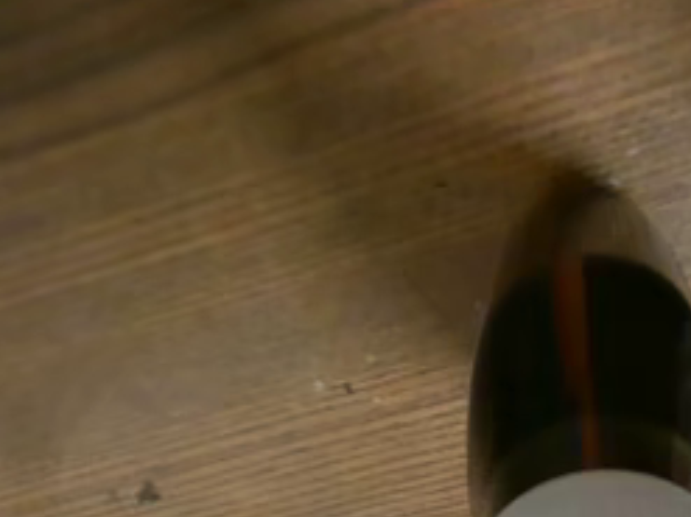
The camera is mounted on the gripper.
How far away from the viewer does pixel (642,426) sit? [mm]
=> 90 mm
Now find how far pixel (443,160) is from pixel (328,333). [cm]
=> 4.3 cm
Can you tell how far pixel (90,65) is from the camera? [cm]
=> 18.4 cm
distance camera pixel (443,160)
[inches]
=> 6.8 in
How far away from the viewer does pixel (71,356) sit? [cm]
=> 20.1 cm
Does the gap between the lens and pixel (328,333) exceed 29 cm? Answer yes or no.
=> no
